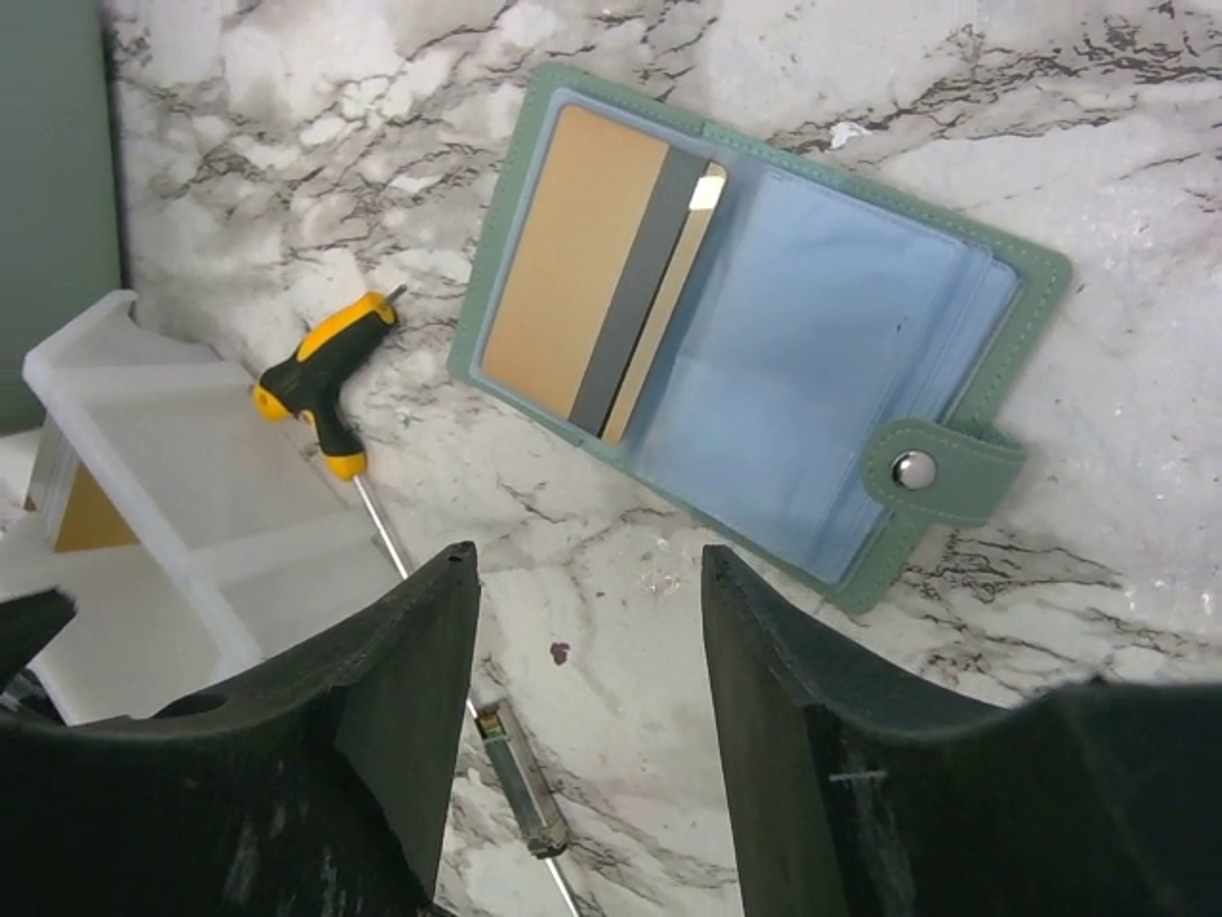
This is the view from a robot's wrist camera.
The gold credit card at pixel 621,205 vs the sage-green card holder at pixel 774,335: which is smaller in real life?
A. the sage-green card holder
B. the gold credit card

B

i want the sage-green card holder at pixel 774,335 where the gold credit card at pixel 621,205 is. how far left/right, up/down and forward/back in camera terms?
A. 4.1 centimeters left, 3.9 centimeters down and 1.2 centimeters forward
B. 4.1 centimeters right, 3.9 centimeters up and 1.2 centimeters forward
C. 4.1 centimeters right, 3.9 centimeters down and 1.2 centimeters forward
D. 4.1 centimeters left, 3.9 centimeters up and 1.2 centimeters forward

D

